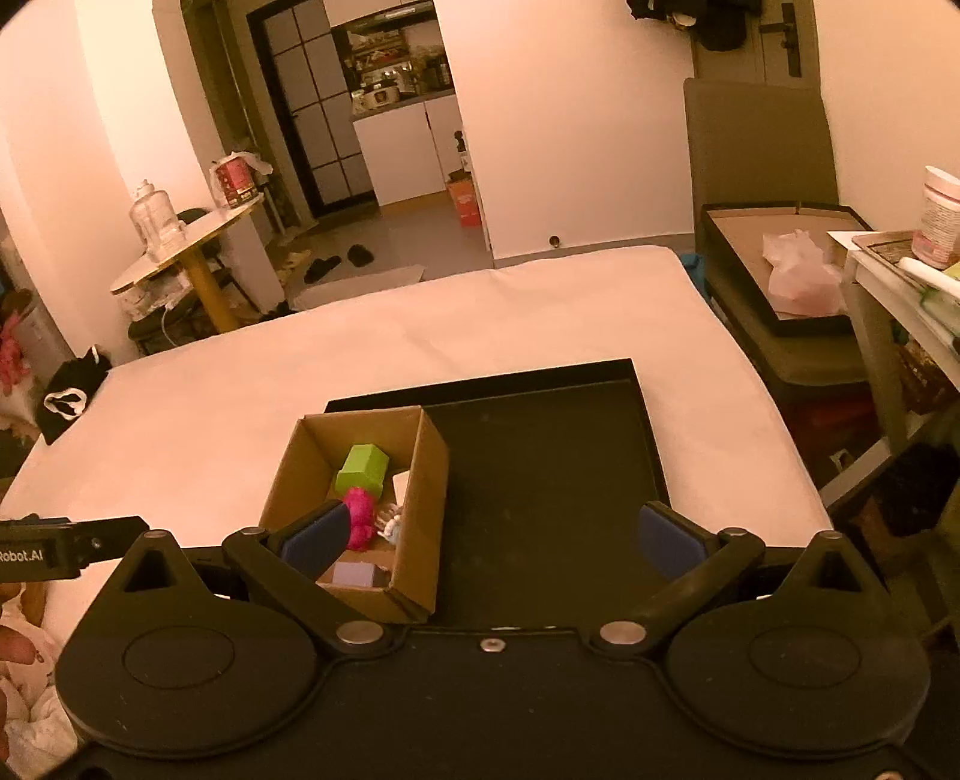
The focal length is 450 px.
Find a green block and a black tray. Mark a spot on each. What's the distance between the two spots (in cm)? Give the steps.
Green block: at (365, 470), depth ≈ 43.2 cm
Black tray: at (555, 464), depth ≈ 45.7 cm
Gap across the image ≈ 19.2 cm
Depth gap = 45.7 - 43.2 = 2.5 cm
Distance = sqrt(gap across the image^2 + depth gap^2) = sqrt(19.2^2 + 2.5^2) = 19.4 cm
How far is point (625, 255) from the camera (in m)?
0.761
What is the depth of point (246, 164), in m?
0.978
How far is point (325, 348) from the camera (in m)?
0.745
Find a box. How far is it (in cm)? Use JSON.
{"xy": [321, 440], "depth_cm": 46.4}
